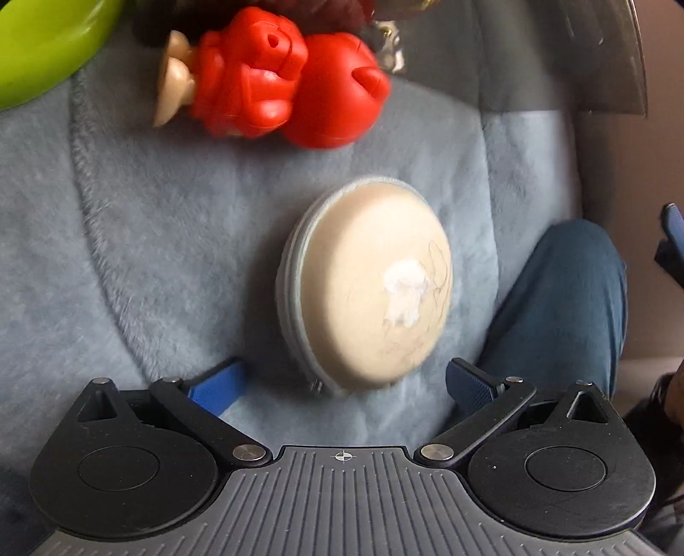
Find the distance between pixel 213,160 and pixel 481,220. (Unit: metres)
0.217
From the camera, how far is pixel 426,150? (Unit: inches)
8.2
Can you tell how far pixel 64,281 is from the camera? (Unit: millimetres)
94
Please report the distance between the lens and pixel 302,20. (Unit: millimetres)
96
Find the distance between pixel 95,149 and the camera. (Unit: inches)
3.7
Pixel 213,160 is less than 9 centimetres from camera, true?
no
